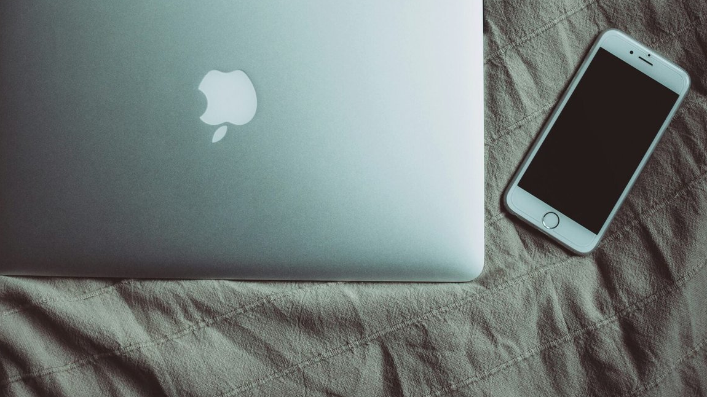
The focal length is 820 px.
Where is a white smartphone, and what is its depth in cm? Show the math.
Position in the image: (597, 141)
Edge pixels: (544, 232), (650, 49)
Size in the image = √((650 - 544)² + (232 - 49)²) = 211 px
Actual size ≈ 14.2 cm
Depth = focal length · actual size / size in the image = 820 · 14.2 / 211 = 55.2 cm
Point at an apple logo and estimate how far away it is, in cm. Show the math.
Position in the image: (227, 100)
Edge pixels: (219, 141), (229, 70)
Size in the image = √((229 - 219)² + (141 - 70)²) = 72 px
Actual size ≈ 4.4 cm
Depth = focal length · actual size / size in the image = 820 · 4.4 / 72 = 50.1 cm
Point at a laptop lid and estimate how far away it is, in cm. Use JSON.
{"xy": [231, 105], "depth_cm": 51.7}
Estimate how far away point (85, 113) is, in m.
0.528
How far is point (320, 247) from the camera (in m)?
0.519
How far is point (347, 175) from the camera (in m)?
0.515
